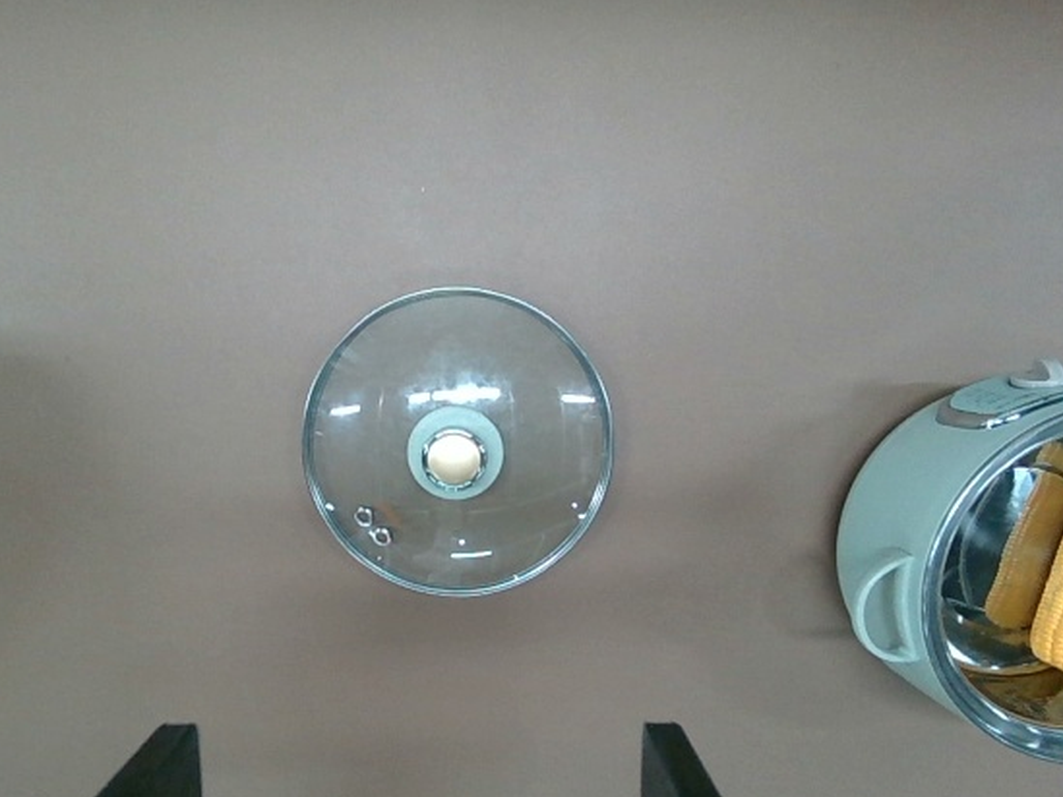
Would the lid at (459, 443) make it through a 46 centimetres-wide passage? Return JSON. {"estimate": true}
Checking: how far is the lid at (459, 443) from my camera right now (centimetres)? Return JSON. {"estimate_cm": 54.4}
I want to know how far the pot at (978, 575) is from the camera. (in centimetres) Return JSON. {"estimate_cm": 50.8}
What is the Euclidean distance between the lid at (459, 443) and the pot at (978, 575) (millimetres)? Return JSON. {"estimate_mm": 368}
